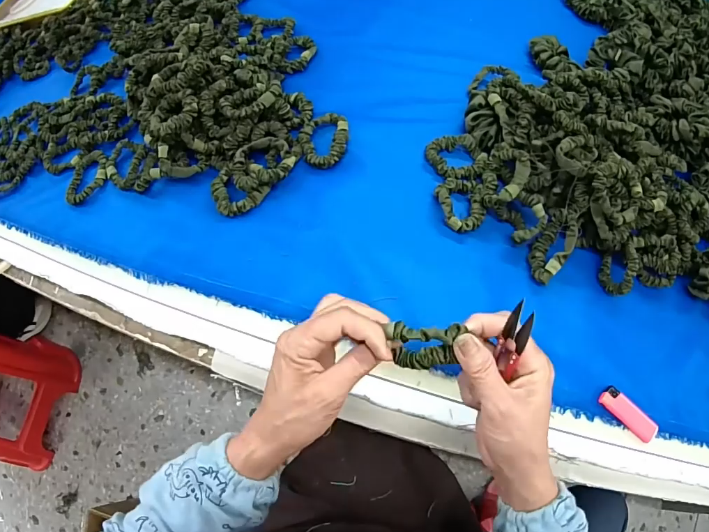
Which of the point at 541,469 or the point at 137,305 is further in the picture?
the point at 137,305

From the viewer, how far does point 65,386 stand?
1.08 metres

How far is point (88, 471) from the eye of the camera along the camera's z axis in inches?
40.25

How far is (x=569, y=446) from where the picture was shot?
34.6 centimetres

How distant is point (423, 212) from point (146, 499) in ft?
1.28

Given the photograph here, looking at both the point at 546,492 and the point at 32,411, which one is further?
the point at 32,411

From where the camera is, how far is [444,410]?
1.192ft

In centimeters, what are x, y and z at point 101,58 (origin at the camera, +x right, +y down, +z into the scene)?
(-44.8, -38.2, 60.0)

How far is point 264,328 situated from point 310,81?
0.34 meters

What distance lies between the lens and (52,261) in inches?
16.78

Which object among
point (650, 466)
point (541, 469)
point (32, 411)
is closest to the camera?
point (541, 469)

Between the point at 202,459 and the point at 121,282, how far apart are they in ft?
0.75

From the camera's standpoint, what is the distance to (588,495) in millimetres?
463

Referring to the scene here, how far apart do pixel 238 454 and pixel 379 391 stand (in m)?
0.14

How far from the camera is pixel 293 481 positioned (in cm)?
48.9

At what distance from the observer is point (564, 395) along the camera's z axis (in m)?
0.37

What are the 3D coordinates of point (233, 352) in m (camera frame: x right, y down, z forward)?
(-0.114, 0.079, 0.385)

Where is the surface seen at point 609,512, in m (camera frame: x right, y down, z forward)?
(0.382, 0.358, 0.477)

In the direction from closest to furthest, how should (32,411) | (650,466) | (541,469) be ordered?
(541,469), (650,466), (32,411)

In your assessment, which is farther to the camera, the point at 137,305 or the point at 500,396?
the point at 137,305

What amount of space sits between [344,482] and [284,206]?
336 mm

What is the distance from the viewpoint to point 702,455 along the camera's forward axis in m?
0.33

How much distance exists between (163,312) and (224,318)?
0.07m
